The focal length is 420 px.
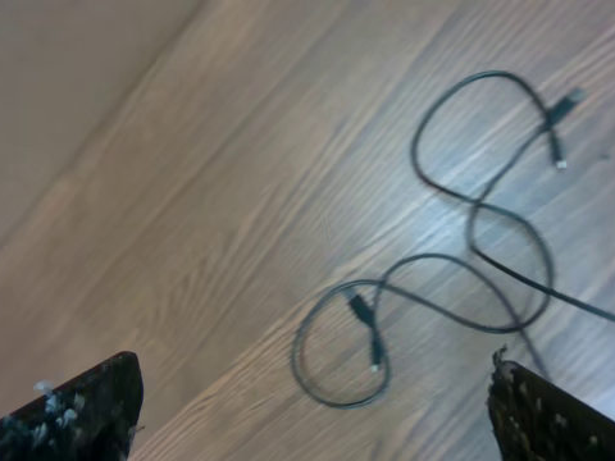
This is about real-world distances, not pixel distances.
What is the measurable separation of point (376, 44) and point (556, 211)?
0.258m

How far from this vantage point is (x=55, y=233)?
24.11 inches

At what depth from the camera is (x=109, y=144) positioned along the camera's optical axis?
0.587 metres

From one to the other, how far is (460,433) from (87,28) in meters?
0.595

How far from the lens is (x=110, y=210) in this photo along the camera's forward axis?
57.8cm

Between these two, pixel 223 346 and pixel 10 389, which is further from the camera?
pixel 10 389

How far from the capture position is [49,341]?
1.983ft

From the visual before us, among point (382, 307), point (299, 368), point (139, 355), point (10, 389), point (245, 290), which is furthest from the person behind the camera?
point (10, 389)

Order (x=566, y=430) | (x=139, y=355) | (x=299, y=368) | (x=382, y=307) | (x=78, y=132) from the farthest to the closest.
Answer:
1. (x=78, y=132)
2. (x=139, y=355)
3. (x=299, y=368)
4. (x=382, y=307)
5. (x=566, y=430)

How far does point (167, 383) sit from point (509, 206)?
45.0 centimetres

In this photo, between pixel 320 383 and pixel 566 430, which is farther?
pixel 320 383

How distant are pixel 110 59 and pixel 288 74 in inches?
9.04

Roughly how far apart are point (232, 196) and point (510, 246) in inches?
12.42

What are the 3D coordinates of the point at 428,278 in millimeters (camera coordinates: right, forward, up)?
(124, 423, -49)

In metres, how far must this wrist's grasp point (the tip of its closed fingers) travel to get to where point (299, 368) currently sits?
0.391

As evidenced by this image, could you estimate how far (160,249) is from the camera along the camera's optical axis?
54.4 centimetres

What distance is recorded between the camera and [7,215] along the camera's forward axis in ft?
2.018

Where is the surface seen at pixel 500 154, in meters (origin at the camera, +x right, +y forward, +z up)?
(0.191, 0.405, 0.076)

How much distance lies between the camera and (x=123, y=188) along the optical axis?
57.2cm

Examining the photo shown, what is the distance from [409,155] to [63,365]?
54.7cm

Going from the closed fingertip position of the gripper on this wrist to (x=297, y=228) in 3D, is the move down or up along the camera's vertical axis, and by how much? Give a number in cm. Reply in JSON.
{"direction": "up", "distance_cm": 3.6}

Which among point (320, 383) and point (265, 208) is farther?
point (265, 208)

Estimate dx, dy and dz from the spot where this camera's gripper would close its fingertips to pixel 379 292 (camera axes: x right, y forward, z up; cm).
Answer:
(7.5, 34.5, -3.2)

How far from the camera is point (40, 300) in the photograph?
616 mm

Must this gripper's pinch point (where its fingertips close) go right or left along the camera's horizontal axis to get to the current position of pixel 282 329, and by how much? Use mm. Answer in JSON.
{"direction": "left", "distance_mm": 31}

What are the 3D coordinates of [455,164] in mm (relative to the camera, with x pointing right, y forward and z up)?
(151, 420, 67)

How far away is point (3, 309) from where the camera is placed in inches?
25.26
